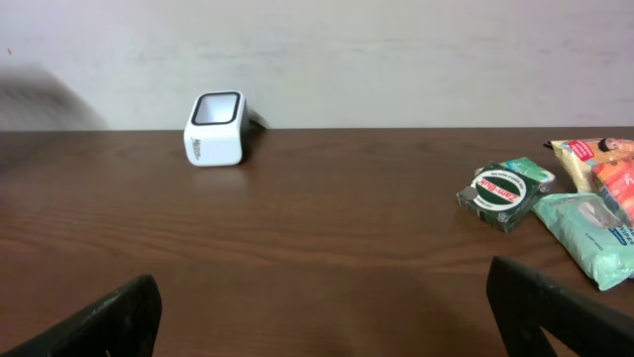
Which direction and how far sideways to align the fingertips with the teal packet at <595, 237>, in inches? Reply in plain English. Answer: The lateral move that lines the hand up with the teal packet at <595, 237> is 10.0 inches to the right.
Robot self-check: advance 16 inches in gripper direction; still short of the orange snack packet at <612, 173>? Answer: no
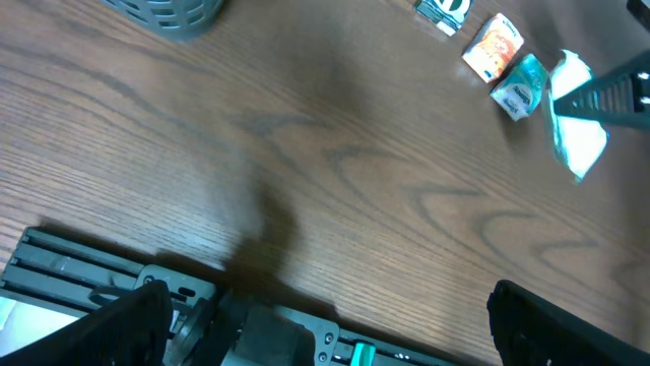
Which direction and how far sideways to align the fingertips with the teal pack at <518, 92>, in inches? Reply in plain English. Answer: The lateral move that lines the hand up with the teal pack at <518, 92> is 9.7 inches to the right.
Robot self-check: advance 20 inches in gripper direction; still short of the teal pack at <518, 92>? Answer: no
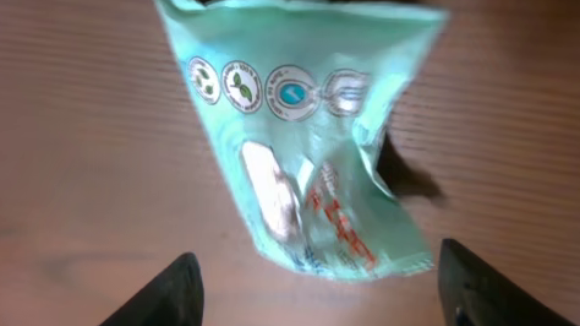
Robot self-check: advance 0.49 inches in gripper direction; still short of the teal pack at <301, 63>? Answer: yes
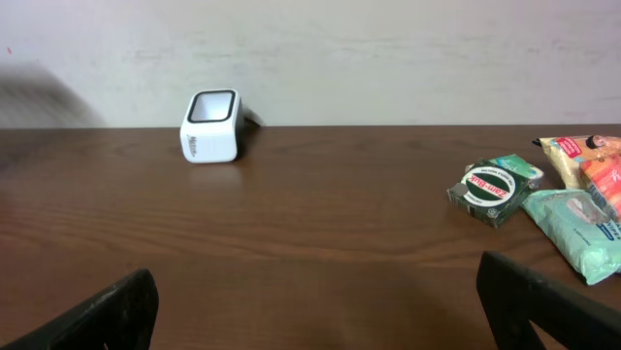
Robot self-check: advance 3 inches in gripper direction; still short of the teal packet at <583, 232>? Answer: yes
